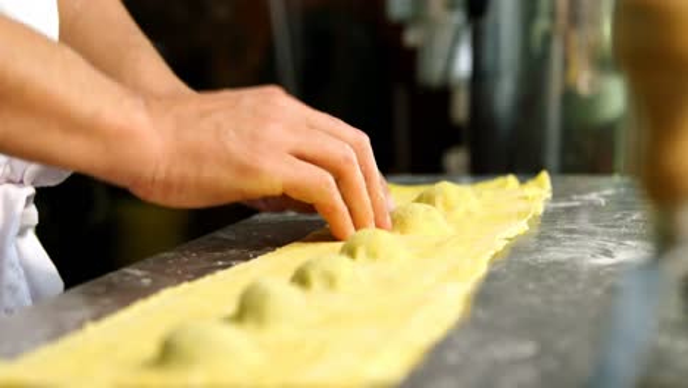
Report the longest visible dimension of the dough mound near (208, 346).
4.0 cm end to end.
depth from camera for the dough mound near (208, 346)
Roughly 63.2 cm.
